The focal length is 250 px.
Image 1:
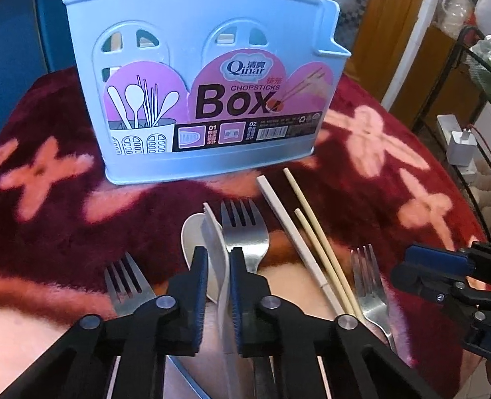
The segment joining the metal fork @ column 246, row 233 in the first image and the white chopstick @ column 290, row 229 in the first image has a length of 3.2 centimeters.
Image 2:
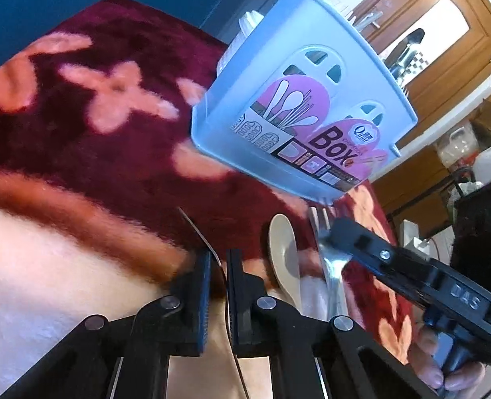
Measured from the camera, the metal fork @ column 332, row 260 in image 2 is 15.0 centimeters away.
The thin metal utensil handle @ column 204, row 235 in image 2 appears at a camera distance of 13.9 centimeters.
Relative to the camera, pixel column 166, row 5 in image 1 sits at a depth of 8.7 centimeters.
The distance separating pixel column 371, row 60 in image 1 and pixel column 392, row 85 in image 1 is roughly 21.6 centimeters.
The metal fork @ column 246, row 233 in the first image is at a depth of 14.3 centimeters.
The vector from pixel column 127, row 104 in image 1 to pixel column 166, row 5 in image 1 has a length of 6.3 centimeters.
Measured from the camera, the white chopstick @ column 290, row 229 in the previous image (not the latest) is 15.8 centimeters away.
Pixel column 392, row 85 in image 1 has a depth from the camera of 126.0 centimeters.
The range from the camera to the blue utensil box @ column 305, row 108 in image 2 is 15.9 centimeters.
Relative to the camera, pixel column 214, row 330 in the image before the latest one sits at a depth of 11.8 centimeters.
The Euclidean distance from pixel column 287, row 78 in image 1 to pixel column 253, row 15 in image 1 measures 5.2 centimeters.
